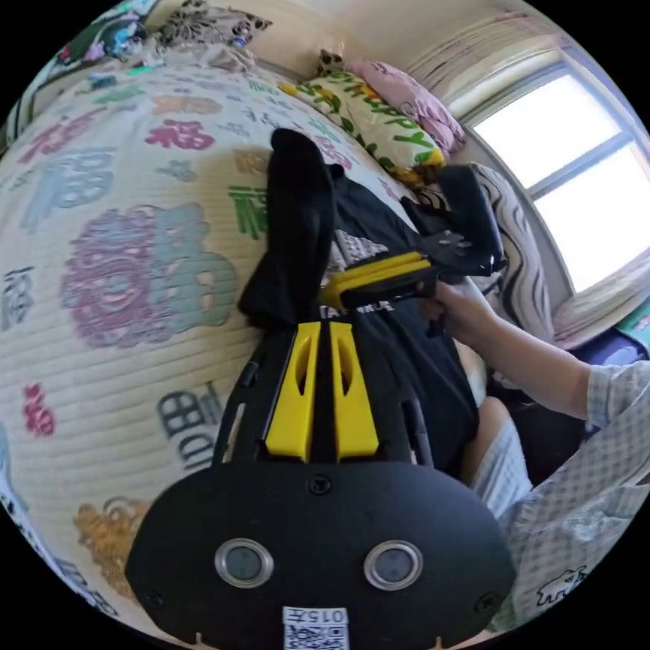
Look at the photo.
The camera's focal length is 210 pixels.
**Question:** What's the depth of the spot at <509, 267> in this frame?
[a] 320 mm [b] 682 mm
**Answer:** [b]

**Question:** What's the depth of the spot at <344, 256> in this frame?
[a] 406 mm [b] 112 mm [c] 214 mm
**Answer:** [a]

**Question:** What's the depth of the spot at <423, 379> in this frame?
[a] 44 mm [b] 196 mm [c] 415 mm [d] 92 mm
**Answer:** [c]

